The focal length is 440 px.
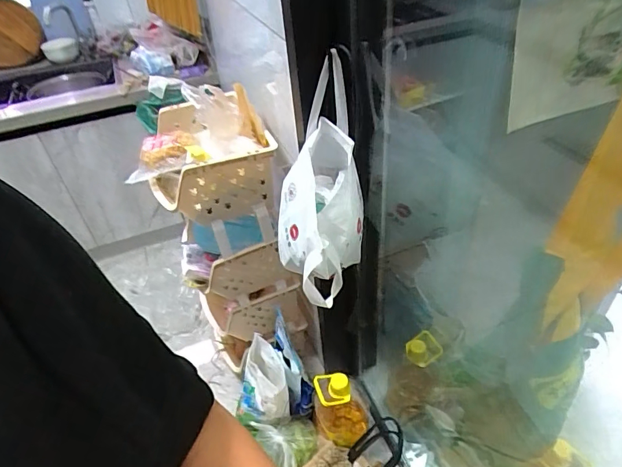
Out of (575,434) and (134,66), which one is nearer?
(575,434)

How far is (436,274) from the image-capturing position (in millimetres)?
1668

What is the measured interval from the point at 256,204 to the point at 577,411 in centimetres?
128.9

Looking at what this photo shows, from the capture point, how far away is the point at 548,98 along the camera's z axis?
2.373ft

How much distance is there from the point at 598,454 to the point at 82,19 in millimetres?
2482

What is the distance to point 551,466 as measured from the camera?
39.78 inches

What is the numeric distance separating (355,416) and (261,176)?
828mm

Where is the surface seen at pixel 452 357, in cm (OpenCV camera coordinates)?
(45.7, 39.9, 139.2)

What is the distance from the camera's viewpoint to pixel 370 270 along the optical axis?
111.9 cm

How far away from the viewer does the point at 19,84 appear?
1.719m

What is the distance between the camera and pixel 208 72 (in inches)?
62.90

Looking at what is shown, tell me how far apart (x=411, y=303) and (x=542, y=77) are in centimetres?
82.5

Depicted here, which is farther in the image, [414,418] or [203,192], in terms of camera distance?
[414,418]

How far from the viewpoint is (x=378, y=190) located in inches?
36.49

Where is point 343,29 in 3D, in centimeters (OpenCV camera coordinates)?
(4.8, -30.2, 64.7)

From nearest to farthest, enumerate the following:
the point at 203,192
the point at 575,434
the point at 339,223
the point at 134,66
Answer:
the point at 339,223 < the point at 203,192 < the point at 575,434 < the point at 134,66

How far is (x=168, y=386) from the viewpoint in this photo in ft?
1.080

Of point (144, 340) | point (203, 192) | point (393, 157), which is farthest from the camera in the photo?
point (203, 192)

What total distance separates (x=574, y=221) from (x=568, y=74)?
290 mm

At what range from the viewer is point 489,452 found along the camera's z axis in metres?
1.133

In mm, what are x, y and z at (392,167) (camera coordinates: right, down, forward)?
(169, -138, 904)

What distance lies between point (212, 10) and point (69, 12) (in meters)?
0.724
